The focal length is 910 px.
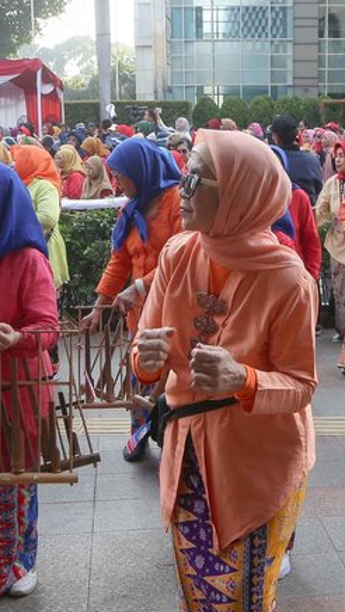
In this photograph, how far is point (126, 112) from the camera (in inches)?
1137

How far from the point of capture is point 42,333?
3296 mm

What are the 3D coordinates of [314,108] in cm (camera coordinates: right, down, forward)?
(448, -620, 2829)

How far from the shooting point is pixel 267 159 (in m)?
2.29

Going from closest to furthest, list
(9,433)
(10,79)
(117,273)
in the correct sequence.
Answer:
1. (9,433)
2. (117,273)
3. (10,79)

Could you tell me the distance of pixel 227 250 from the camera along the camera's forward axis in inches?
90.6

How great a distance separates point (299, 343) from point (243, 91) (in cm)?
3205

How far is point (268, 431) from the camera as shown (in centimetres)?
240

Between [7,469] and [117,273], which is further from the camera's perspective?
[117,273]

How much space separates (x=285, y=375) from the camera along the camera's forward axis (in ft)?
7.48

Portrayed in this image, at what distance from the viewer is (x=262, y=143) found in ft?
7.64

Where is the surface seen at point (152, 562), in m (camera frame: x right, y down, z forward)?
(-0.09, 1.11, 3.98)

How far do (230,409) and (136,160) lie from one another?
2.53 metres

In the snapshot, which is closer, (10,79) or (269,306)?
(269,306)

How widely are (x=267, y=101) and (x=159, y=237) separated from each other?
24.1 metres

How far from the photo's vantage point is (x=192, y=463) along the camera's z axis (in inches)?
96.4

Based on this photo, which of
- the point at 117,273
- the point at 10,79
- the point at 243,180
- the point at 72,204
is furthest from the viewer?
the point at 10,79

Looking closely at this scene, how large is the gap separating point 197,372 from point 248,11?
107ft

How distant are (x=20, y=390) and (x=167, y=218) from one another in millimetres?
1610

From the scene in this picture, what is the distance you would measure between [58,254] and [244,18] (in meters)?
28.2

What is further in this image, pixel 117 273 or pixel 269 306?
pixel 117 273

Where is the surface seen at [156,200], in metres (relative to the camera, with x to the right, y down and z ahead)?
(-0.08, -0.55, 4.70)

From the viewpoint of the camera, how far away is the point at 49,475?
9.73ft
